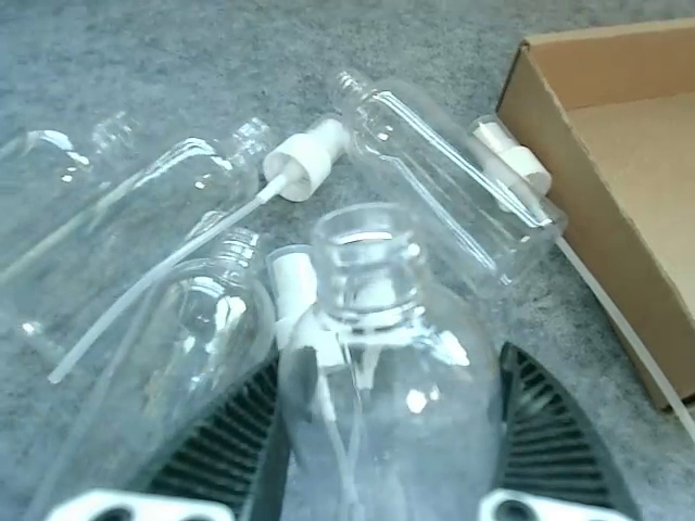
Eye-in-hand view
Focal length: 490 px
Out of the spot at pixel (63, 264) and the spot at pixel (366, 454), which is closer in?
spot at pixel (366, 454)
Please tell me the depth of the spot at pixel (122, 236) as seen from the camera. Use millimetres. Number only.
191
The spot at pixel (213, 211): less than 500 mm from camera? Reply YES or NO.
YES.
